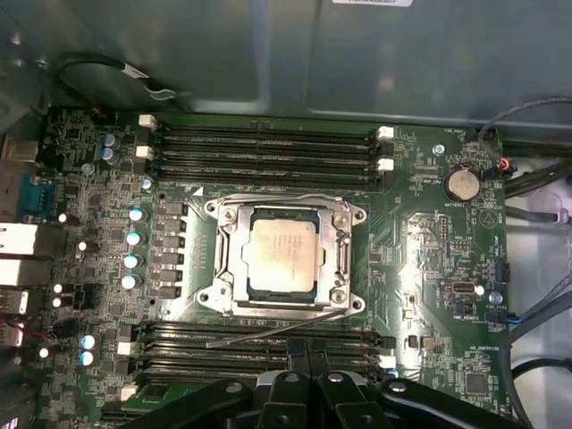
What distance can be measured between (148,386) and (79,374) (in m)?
0.05

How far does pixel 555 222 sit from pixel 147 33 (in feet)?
0.91

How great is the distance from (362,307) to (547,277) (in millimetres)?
133

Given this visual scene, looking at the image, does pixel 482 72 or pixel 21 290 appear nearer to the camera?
pixel 482 72

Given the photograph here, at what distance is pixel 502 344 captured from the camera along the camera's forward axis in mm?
206

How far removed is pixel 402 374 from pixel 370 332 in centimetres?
3.1

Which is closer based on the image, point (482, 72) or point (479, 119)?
point (482, 72)

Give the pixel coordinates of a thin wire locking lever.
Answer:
(268,331)

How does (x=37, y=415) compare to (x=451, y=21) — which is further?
(x=37, y=415)

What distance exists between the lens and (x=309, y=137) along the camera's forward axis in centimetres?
23.0

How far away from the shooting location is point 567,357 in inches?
9.02

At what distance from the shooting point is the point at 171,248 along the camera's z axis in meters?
0.22

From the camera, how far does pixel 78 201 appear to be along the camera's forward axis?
225mm

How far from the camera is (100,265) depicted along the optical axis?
219 millimetres

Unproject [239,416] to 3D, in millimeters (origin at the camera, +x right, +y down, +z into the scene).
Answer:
(-13, 58, 103)

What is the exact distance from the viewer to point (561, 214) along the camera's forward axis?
24.0cm

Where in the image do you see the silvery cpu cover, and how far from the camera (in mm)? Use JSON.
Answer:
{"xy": [234, 259], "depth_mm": 215}

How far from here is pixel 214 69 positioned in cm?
18.9

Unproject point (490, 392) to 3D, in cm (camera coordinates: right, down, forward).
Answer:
(12.5, 10.6, 21.3)
